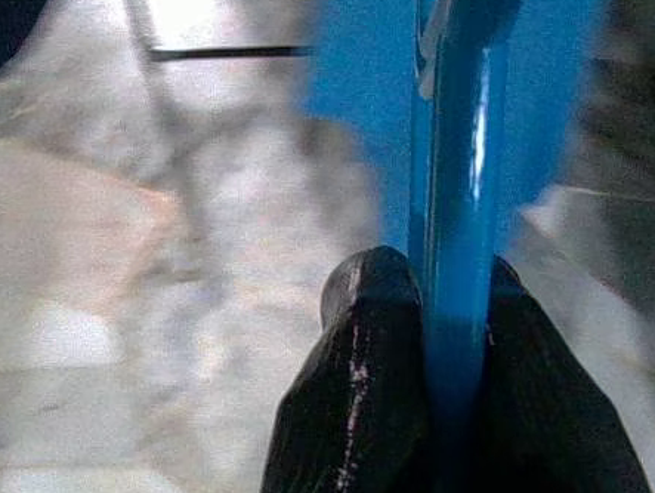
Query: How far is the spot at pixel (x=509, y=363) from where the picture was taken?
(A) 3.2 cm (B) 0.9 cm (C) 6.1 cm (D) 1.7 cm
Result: C
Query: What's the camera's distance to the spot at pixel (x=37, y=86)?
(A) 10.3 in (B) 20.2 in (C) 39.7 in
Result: C
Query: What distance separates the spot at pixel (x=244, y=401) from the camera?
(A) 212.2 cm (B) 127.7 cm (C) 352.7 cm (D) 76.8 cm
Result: D
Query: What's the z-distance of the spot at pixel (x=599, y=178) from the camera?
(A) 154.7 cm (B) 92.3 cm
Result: B
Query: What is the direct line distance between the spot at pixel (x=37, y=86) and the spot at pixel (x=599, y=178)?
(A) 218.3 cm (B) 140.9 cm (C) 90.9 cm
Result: C
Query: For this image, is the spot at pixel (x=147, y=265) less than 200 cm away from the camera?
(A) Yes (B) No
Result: A
